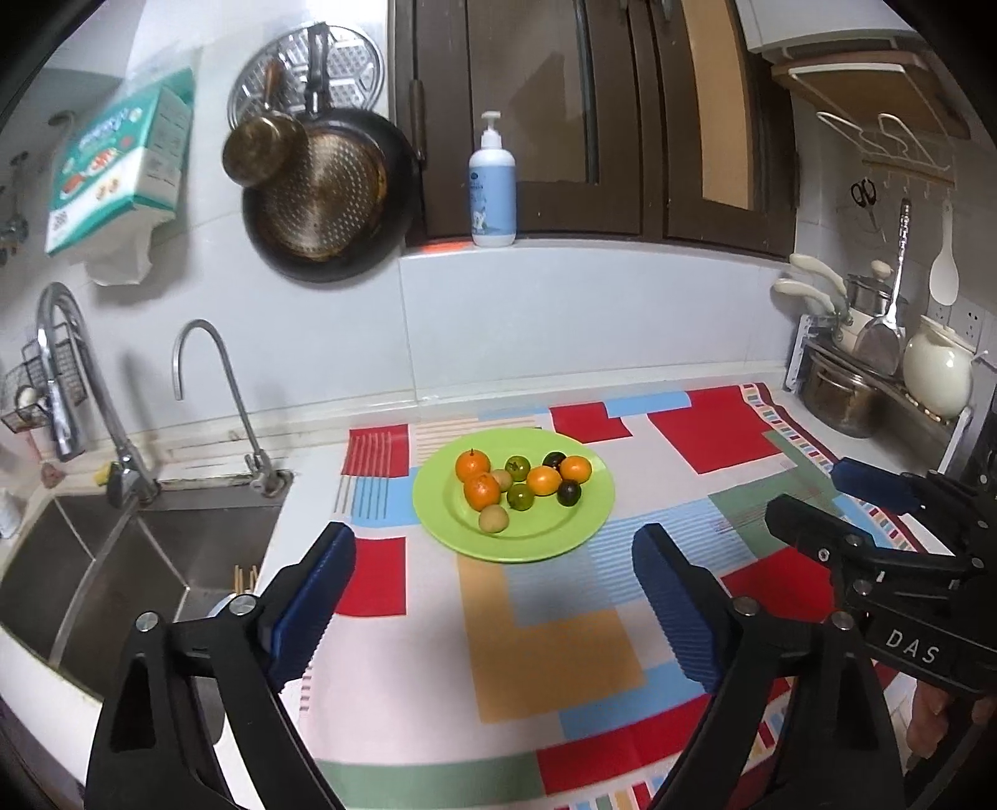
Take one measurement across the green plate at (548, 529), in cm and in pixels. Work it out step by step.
Real size ≈ 21.3 cm
Opposite edges: (413, 495), (614, 495)
Apparent size = 614 − 413 = 201 px
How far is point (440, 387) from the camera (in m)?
0.53
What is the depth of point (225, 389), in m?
0.47
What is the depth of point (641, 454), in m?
0.47
